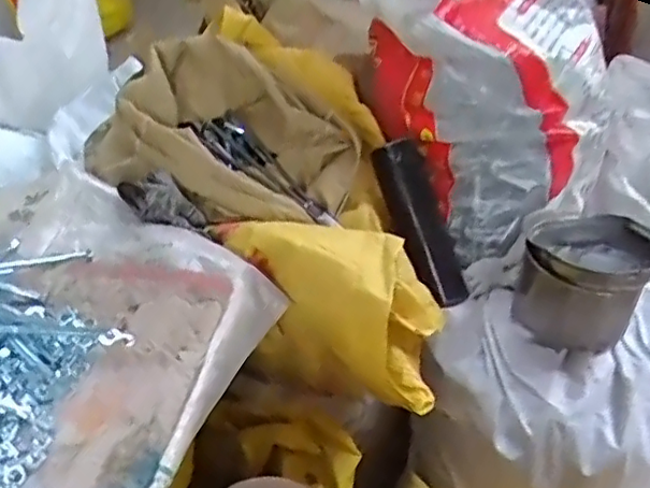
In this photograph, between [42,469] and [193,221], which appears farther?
[193,221]

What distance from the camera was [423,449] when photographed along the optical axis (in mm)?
800

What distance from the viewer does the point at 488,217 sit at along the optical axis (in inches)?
36.36

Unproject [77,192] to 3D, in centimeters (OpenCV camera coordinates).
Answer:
(-26.6, -5.5, 70.7)

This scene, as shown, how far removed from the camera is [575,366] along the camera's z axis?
0.798 meters

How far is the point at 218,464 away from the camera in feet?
2.509

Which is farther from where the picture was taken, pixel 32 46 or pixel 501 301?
pixel 32 46

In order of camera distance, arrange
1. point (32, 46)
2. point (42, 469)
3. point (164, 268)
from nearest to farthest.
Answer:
point (42, 469) < point (164, 268) < point (32, 46)

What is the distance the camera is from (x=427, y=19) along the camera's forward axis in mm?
777

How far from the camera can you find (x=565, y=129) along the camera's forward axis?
34.75 inches

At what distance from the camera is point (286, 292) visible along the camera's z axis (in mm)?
658

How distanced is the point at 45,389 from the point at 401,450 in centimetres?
44.8

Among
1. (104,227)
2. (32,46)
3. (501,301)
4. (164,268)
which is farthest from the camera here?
(32,46)

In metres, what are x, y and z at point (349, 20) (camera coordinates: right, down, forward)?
(0.036, -0.324, 0.976)

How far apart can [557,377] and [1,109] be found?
101.5 cm

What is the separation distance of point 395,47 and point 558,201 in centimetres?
28.3

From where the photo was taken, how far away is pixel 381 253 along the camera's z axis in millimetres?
612

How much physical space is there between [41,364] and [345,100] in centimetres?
59.4

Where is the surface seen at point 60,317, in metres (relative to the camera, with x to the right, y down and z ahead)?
(-0.229, 0.064, 0.568)

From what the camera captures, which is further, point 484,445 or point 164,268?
point 484,445

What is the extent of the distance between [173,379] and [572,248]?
534 mm

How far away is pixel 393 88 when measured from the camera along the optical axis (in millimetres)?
881

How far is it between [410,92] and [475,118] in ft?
0.282
